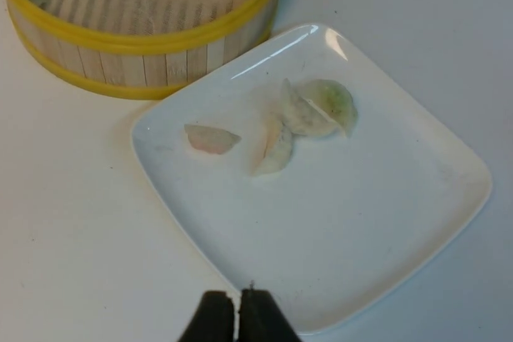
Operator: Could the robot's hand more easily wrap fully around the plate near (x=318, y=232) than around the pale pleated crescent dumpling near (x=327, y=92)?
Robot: No
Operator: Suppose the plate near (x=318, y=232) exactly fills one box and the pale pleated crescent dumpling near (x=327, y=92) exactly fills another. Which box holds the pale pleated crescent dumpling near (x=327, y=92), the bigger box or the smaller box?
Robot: The smaller box
